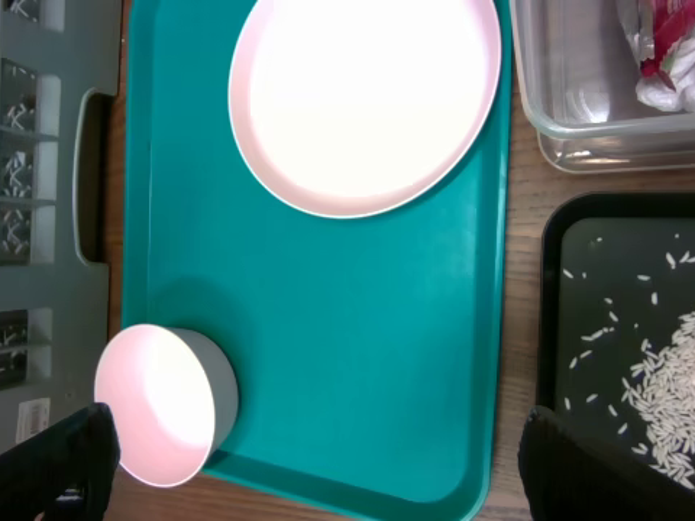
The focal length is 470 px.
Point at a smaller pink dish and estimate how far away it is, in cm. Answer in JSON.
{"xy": [167, 390], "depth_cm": 38.9}
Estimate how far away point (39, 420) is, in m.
0.385
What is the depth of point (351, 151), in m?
0.320
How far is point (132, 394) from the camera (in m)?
0.379
